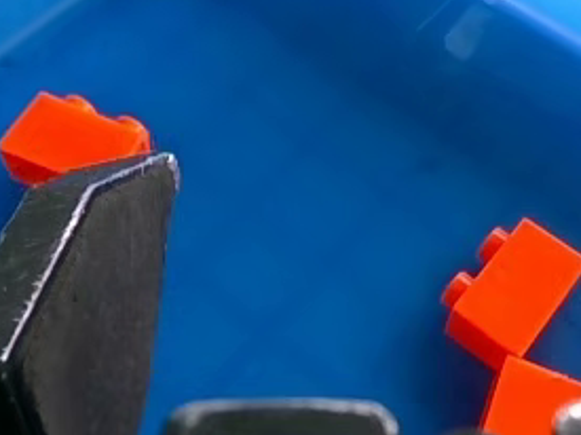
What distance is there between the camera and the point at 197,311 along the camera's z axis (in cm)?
19.9

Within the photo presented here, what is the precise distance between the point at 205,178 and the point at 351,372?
0.063m

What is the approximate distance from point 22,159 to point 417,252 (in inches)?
3.80

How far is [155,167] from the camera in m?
0.097

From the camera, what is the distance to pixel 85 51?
23.8 centimetres

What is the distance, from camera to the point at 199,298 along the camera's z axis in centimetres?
20.0

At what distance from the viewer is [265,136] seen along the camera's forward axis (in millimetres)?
225

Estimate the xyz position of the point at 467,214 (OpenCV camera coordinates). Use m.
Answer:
(0.046, -0.001, 0.213)

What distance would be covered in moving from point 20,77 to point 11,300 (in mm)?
179

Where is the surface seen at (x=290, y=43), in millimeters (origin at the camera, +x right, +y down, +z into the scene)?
(0, -51, 241)

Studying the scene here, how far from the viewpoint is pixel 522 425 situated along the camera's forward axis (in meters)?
0.167

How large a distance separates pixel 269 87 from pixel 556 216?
86 millimetres

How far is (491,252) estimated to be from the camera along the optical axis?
7.74 inches

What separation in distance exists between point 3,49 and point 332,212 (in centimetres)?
10.3

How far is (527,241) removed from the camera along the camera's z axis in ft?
0.625

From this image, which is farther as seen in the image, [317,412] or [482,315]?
[482,315]

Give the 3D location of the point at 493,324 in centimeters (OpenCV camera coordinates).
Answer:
(4.5, 2.3, 18.1)

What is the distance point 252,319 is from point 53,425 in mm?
131

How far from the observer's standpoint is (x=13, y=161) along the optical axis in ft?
0.664
